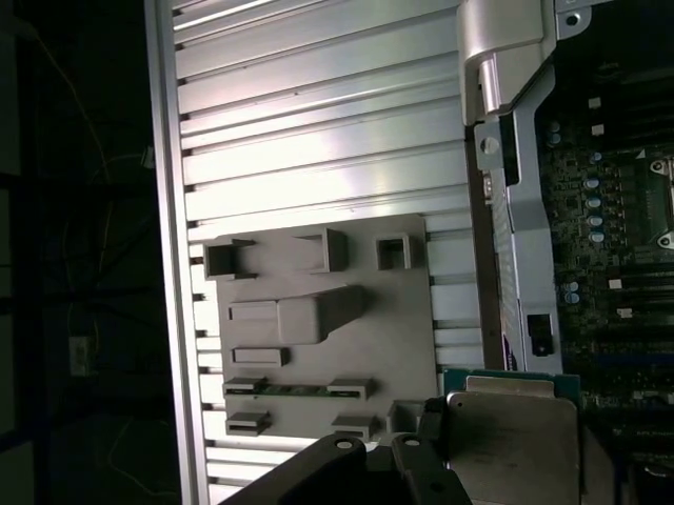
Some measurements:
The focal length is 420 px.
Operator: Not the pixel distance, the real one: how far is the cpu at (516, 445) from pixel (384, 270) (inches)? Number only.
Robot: 9.2
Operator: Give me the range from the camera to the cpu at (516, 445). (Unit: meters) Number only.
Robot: 0.149
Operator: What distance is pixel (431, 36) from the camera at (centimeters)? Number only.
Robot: 35.9
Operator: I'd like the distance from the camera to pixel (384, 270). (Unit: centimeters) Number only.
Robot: 37.5
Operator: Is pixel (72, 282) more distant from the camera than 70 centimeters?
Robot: yes
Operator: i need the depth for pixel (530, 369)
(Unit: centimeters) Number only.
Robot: 19.5
